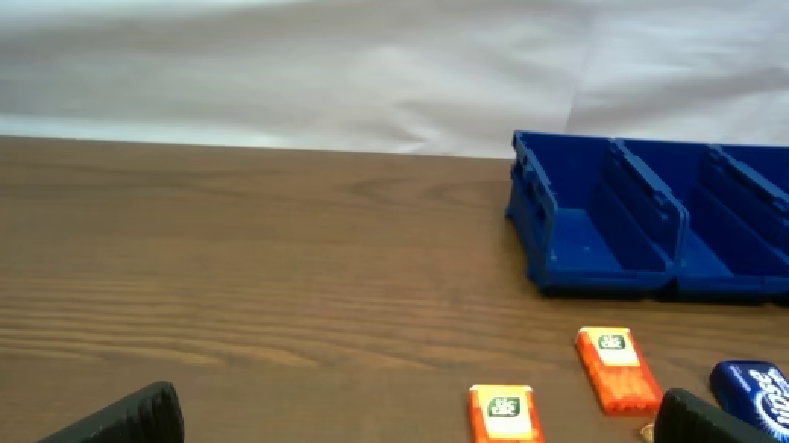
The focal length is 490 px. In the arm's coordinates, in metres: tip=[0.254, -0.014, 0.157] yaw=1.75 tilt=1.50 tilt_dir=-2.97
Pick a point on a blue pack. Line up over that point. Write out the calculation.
Blue pack: at (754, 392)
Going straight down, the gripper lands: below the image
Offset right in the image ≈ 0.208 m
Offset up in the image ≈ 0.148 m
Image right, in the arm's axes = (cos(yaw), sin(yaw)) = (cos(1.75), sin(1.75)) = (-0.178, 0.984)
Image up, in the arm's axes = (-sin(yaw), cos(yaw)) = (-0.984, -0.178)
Move = offset right · image right + offset up · image up = 0.208 · (-0.178, 0.984) + 0.148 · (-0.984, -0.178) = (-0.183, 0.178) m
Goal = tip + move = (0.254, -0.014) + (-0.183, 0.178) = (0.071, 0.164) m
Length of the move = √((-0.183)² + 0.178²) = 0.255 m
Already lined up (within 0.02 m)? 0.255 ≥ 0.02, so no
